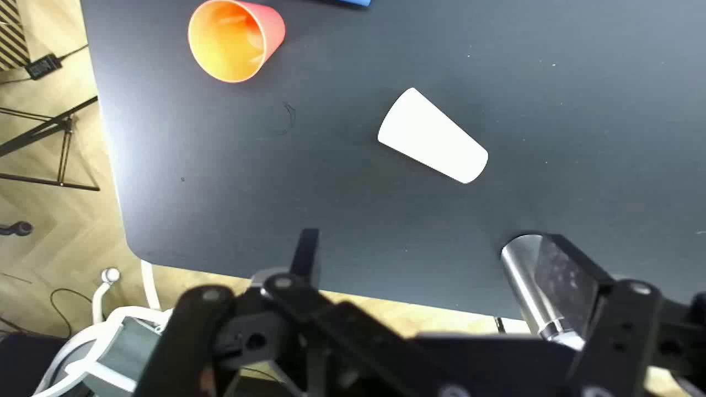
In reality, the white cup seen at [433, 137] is 8.0 centimetres wide.
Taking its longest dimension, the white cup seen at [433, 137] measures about 16.8 centimetres.
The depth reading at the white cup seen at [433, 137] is 61.8 centimetres.
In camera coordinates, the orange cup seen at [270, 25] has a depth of 51.1 centimetres.
